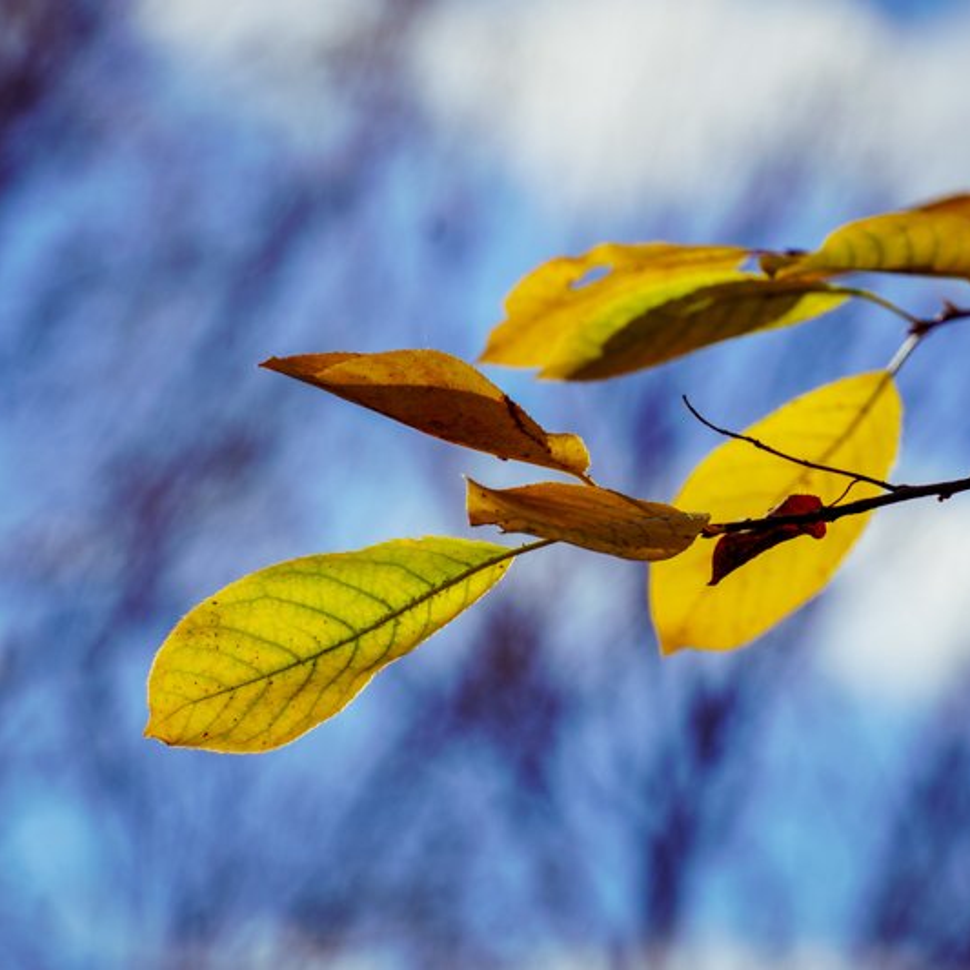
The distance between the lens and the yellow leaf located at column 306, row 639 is 31.4cm.
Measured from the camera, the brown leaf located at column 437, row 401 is 29.8cm away.
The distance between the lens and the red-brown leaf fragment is 31.1cm.
